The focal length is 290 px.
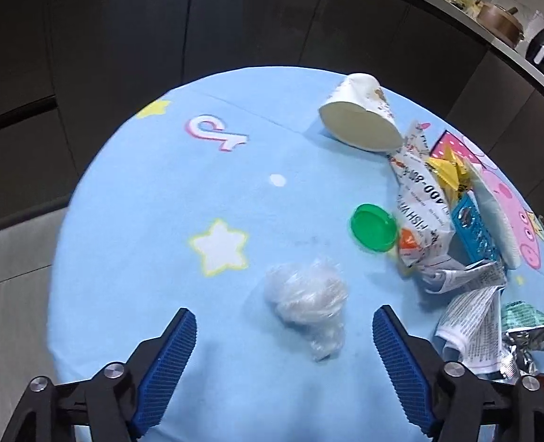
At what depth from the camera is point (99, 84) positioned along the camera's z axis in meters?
0.560

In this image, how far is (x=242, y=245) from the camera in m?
0.179

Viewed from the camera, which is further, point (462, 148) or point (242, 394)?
point (462, 148)

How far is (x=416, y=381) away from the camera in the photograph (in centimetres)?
6.8

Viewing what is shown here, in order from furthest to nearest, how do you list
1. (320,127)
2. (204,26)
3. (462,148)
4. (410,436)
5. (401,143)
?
(204,26) > (462,148) > (320,127) > (401,143) > (410,436)

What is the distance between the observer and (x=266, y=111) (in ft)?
0.913

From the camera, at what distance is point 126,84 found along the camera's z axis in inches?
23.73

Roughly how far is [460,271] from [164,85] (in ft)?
2.465

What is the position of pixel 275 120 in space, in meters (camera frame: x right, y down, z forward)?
(0.003, -0.099, 0.271)

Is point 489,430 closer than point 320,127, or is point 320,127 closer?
point 489,430

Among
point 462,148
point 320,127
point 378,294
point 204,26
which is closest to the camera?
point 378,294

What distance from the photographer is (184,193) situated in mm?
195

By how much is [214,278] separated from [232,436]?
8.8 centimetres

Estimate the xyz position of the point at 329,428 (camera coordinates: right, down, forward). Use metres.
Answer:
(0.029, 0.107, 0.120)

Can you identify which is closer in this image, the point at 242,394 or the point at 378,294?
the point at 242,394

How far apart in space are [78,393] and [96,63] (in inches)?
28.18

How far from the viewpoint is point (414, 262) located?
0.175 m

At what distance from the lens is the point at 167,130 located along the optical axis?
232mm

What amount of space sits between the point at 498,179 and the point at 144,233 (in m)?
0.447

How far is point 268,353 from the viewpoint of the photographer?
142 mm

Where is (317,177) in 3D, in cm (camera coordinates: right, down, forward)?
(3.6, -3.6, 23.2)

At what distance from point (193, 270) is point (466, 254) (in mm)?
209

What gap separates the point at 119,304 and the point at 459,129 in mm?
1678
